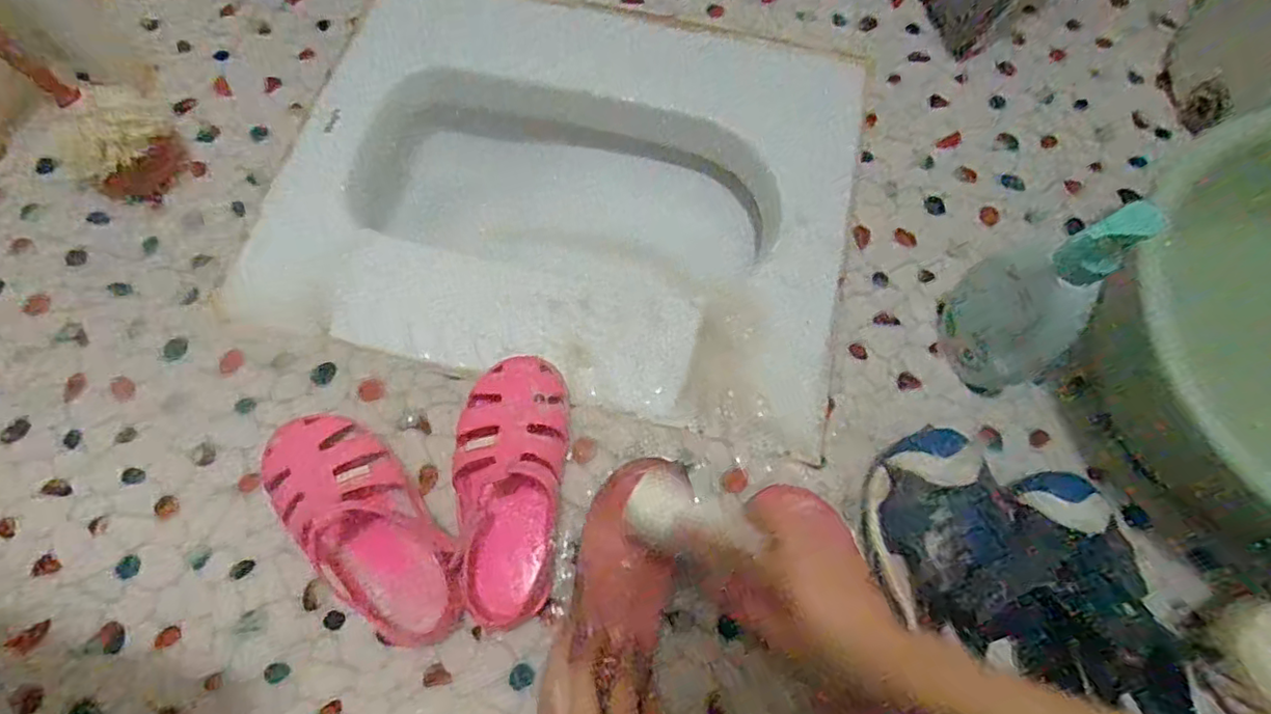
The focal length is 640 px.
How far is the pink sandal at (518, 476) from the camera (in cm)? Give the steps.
Edges: (522, 356), (490, 629)
True size ≈ 20.1 cm
Size in the image = √((522 - 490)² + (629 - 356)²) = 275 px
Distance = focal length · true size / size in the image = 640 · 20.1 / 275 = 46.8 cm
